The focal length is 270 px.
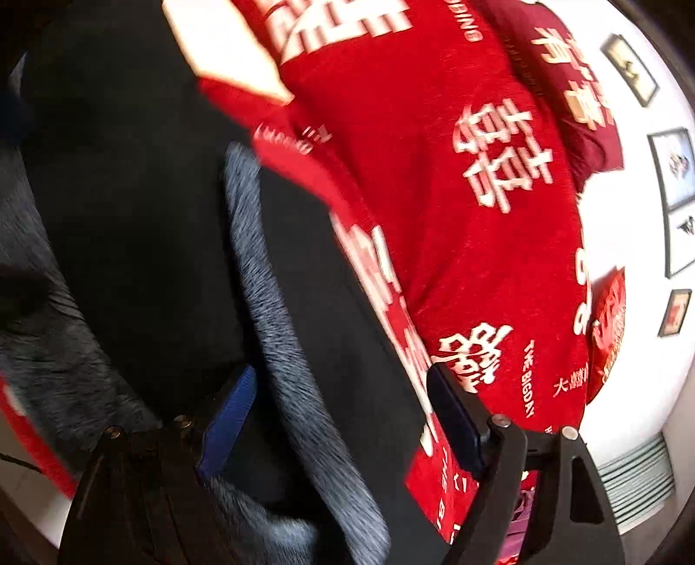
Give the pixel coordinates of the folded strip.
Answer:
[269, 304]

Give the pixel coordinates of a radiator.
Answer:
(639, 474)

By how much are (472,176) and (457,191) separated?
1.93 inches

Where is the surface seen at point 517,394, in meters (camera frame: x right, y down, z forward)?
(0.504, 0.286, 0.620)

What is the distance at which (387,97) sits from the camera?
1.285 feet

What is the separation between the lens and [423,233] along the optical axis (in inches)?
18.68

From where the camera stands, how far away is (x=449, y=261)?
488 millimetres

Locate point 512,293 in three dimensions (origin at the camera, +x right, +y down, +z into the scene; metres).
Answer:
(0.373, -0.005, 0.509)

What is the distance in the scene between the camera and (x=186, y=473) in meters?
0.04

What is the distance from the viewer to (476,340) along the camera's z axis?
543 millimetres

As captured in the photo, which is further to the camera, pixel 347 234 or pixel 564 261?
pixel 564 261

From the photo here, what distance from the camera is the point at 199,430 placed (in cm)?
6.2

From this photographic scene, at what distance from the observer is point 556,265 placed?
0.48 m

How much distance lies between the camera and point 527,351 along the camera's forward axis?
22.67 inches

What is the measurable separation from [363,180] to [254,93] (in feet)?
0.82

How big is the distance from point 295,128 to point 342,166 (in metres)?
0.12

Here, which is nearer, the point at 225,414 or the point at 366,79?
the point at 225,414

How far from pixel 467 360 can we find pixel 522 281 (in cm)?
22.1
